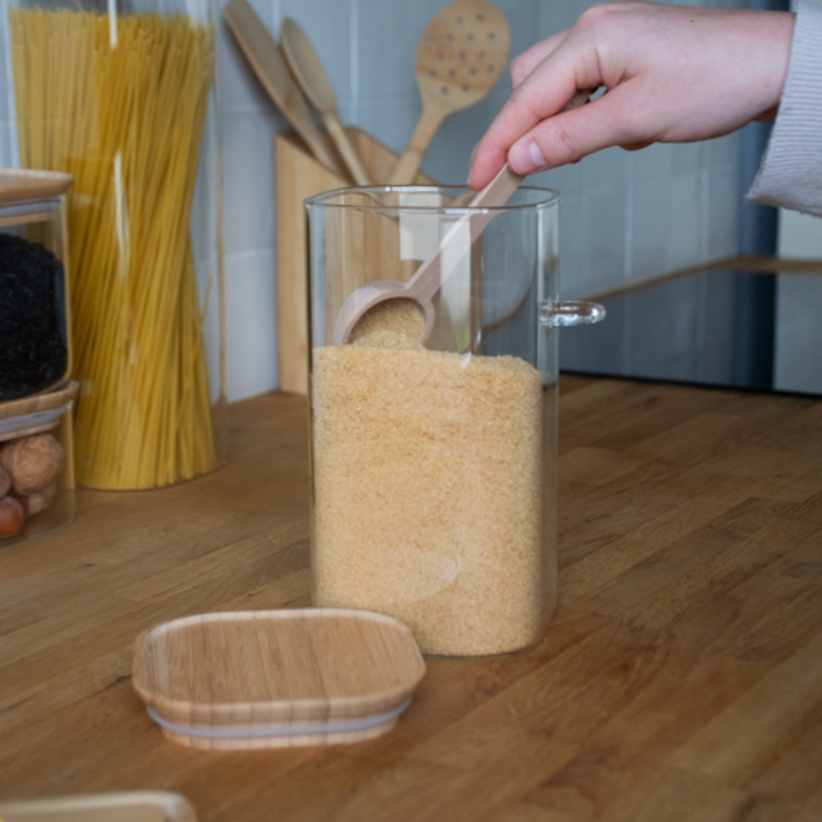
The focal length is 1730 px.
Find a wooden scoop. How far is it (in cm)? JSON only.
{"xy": [435, 262], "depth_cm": 66.9}
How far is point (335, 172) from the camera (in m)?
1.142
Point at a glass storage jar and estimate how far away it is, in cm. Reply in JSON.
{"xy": [439, 416], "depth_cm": 66.3}
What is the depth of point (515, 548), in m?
0.682
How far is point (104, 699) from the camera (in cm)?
66.6
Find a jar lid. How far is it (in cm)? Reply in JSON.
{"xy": [276, 675], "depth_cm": 63.9}
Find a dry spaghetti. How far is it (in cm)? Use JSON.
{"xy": [124, 228], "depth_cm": 92.3}
